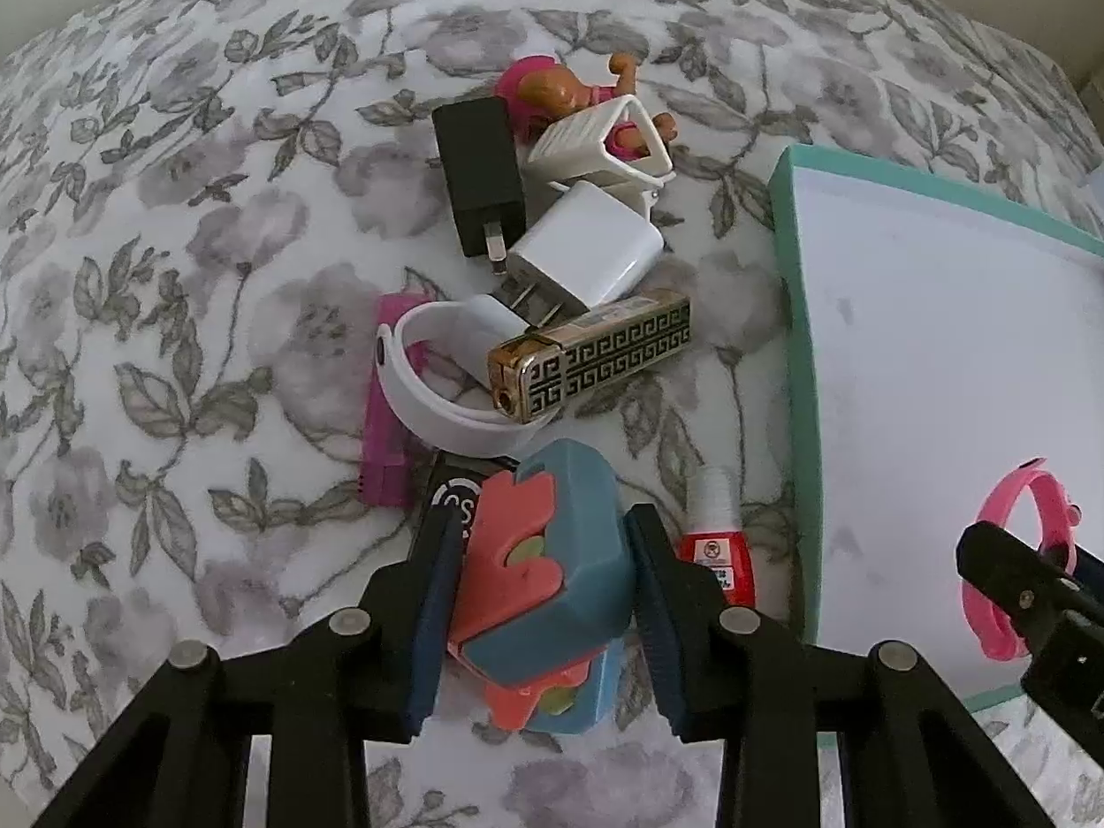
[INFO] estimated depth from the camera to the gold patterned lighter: 6.4 inches
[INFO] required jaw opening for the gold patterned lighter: 0.9 inches
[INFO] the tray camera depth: 7.2 inches
